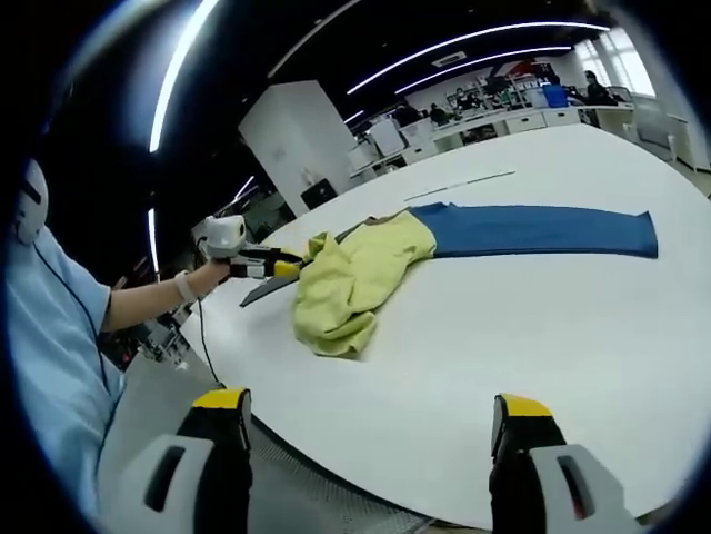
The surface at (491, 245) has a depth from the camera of 25.1 cm.
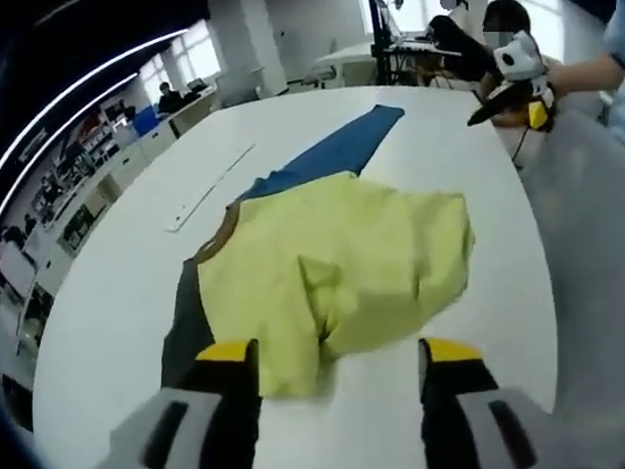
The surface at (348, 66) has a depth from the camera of 189.8 cm.
